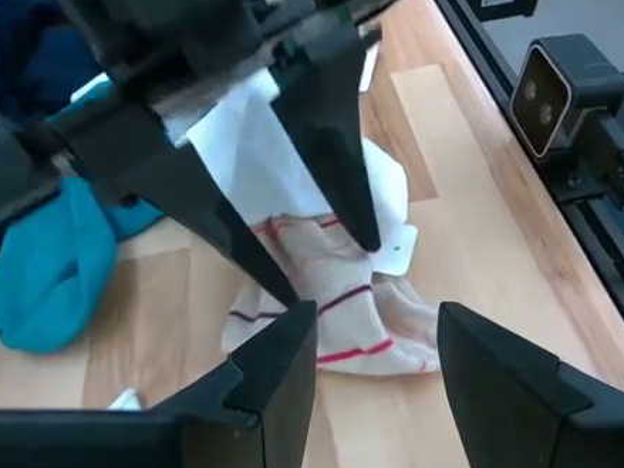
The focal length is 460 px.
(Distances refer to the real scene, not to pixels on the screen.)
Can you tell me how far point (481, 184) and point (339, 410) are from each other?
13.6cm

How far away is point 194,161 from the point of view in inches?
5.49

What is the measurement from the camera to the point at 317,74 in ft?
0.50

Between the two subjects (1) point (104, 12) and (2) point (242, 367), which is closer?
(2) point (242, 367)

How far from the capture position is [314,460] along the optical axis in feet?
0.56

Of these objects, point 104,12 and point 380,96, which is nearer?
point 104,12

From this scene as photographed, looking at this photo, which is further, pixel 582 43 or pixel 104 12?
pixel 582 43

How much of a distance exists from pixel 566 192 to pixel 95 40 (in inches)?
8.30

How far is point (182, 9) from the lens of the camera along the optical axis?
0.13 m

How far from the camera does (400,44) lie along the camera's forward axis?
32.1 centimetres

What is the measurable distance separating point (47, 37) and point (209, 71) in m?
0.20

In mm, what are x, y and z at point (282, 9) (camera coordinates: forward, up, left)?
(155, 75, 10)

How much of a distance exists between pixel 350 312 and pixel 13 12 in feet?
0.93

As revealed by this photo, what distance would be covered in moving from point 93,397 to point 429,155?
0.665 feet

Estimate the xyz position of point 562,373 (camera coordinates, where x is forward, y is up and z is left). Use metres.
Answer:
(0.067, -0.021, -0.038)

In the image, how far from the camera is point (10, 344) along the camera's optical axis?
20.7cm

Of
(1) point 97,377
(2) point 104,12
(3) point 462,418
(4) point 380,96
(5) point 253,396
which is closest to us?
(5) point 253,396

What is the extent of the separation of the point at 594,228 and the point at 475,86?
120 mm

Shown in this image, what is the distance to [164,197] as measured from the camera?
0.455ft

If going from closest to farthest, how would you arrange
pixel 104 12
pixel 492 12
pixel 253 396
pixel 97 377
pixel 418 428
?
pixel 253 396
pixel 104 12
pixel 418 428
pixel 97 377
pixel 492 12

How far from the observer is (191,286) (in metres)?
0.23

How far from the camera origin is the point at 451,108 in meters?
0.28

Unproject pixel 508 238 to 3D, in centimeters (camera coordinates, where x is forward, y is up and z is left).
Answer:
(21.5, -0.2, -9.4)
